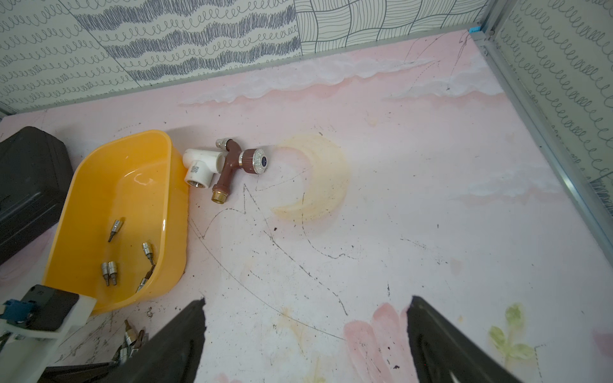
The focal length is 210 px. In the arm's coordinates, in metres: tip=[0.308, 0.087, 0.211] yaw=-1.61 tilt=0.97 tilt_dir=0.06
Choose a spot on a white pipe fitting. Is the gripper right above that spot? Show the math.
White pipe fitting: pixel (203, 162)
Going straight down, the gripper lands at: (327, 311)
Error right in the image: about -0.188 m
Error up in the image: about 0.195 m
Image right, in the arm's axes = (cos(yaw), sin(yaw)) = (cos(-1.61), sin(-1.61)) = (-0.039, -0.999)
Image up, in the arm's axes = (-sin(yaw), cos(yaw)) = (0.999, -0.039)
Move = error right * image right + error up * image up = -0.188 * (-0.039, -0.999) + 0.195 * (0.999, -0.039) = (0.202, 0.180) m
Goal = tip + move = (0.308, 0.087) + (0.202, 0.180) = (0.510, 0.267) m
Distance to move = sqrt(0.202^2 + 0.180^2) = 0.271 m
Lined up (within 0.02 m)? 0.271 >= 0.02, so no
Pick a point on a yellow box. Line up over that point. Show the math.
Yellow box: pixel (128, 184)
Going straight down, the gripper lands at: (327, 311)
Error right in the image: about -0.351 m
Error up in the image: about 0.186 m
Image right, in the arm's axes = (cos(yaw), sin(yaw)) = (cos(-1.61), sin(-1.61)) = (-0.039, -0.999)
Image up, in the arm's axes = (-sin(yaw), cos(yaw)) = (0.999, -0.039)
Move = error right * image right + error up * image up = -0.351 * (-0.039, -0.999) + 0.186 * (0.999, -0.039) = (0.200, 0.343) m
Goal = tip + move = (0.308, 0.087) + (0.200, 0.343) = (0.508, 0.430) m
Distance to move = sqrt(0.200^2 + 0.343^2) = 0.397 m
Lined up already (within 0.02 m)? 0.397 >= 0.02, so no
